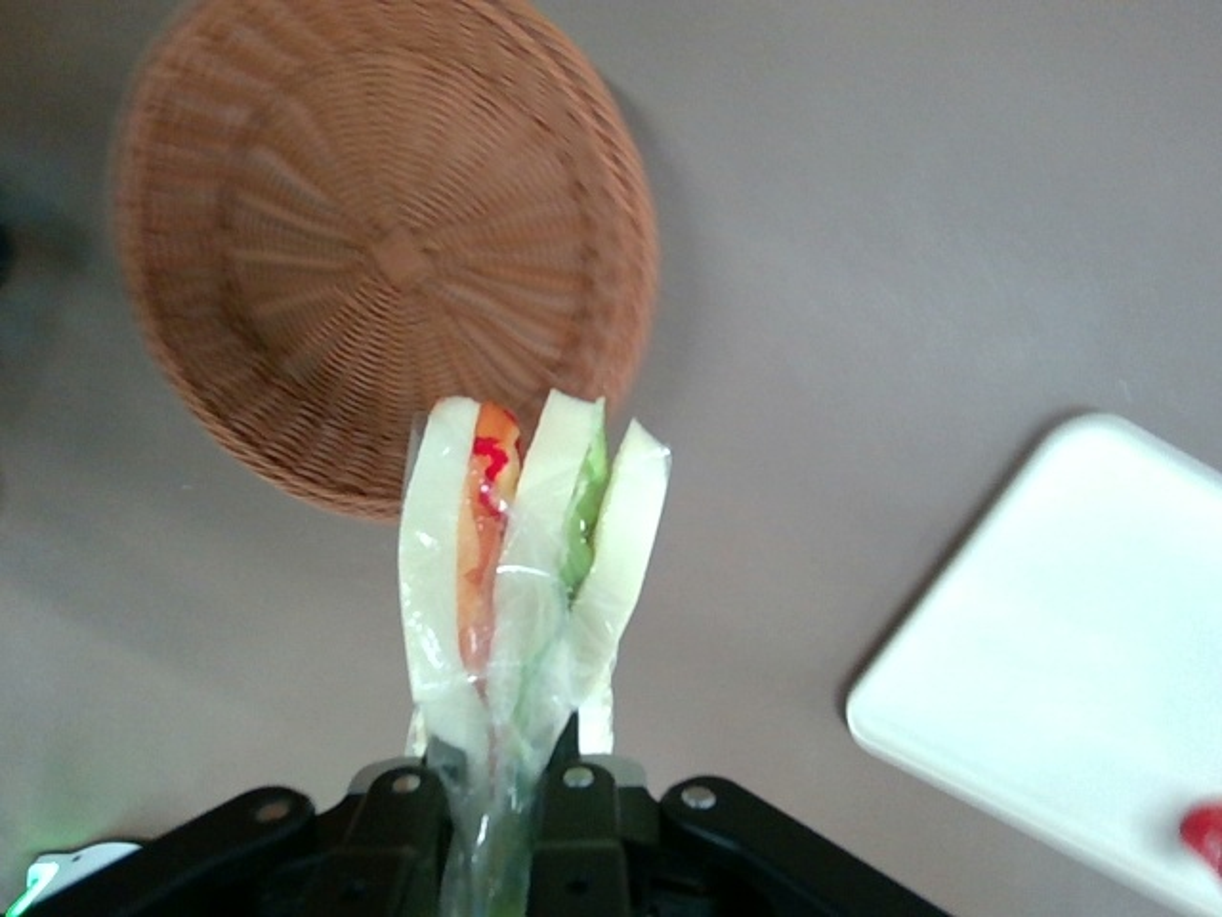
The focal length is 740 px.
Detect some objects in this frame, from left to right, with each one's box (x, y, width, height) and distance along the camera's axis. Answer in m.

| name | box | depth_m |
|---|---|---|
| brown wicker basket | [116, 0, 541, 518] | 0.422 |
| white cutting board | [848, 415, 374, 500] | 0.492 |

